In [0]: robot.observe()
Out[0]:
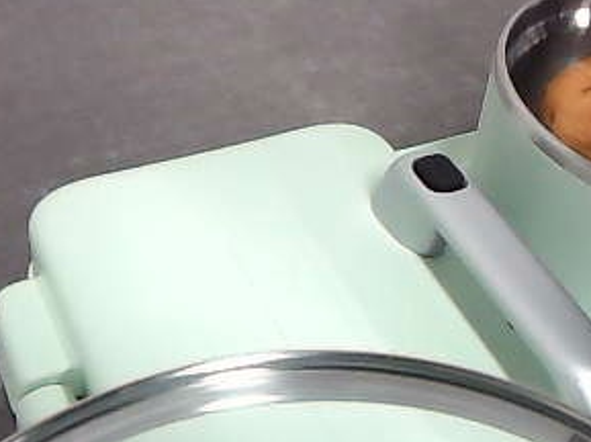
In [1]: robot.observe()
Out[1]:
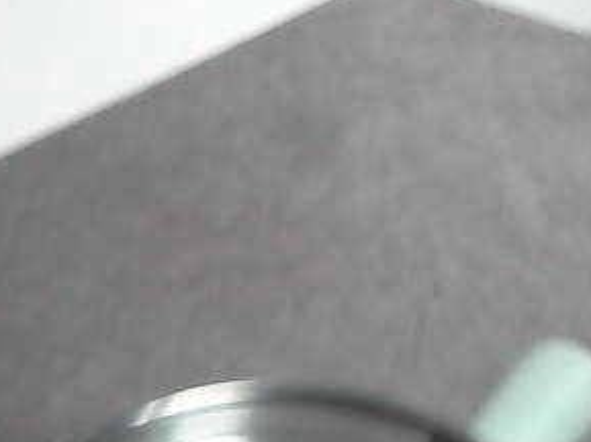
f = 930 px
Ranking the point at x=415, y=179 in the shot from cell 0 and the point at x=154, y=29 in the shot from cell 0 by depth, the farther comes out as the point at x=154, y=29 in the shot from cell 0.
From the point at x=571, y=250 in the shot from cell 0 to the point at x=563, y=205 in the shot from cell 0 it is 2 cm.
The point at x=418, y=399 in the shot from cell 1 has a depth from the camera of 44 cm.
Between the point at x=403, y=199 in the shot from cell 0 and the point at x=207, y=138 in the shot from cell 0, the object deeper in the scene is the point at x=207, y=138 in the shot from cell 0.
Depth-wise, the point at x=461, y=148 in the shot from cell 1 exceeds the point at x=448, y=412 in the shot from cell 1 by 20 cm.
